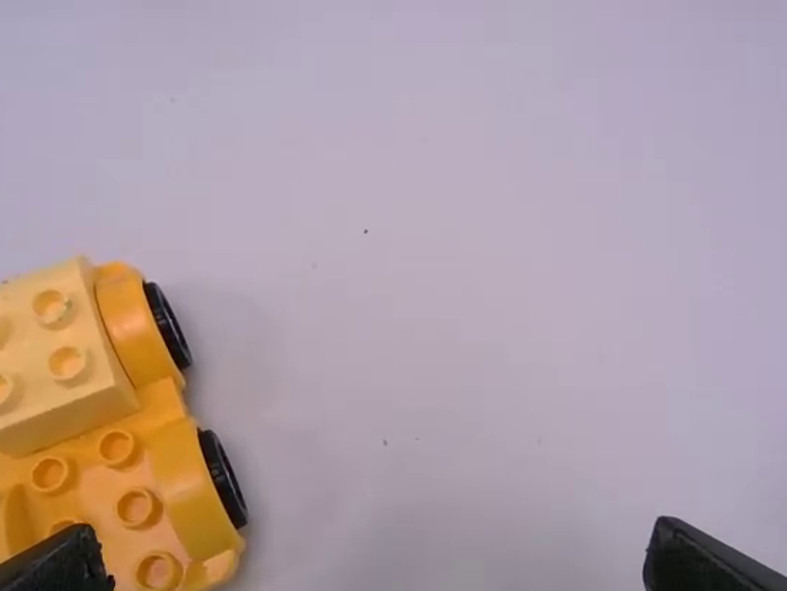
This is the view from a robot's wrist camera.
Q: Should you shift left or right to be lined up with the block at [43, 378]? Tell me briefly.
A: The block at [43, 378]? left.
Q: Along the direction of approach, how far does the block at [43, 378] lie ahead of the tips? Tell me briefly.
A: The block at [43, 378]: 4.0cm.
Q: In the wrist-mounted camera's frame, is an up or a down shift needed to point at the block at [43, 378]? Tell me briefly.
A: The gripper should go up.
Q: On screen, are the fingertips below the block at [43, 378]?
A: Yes.
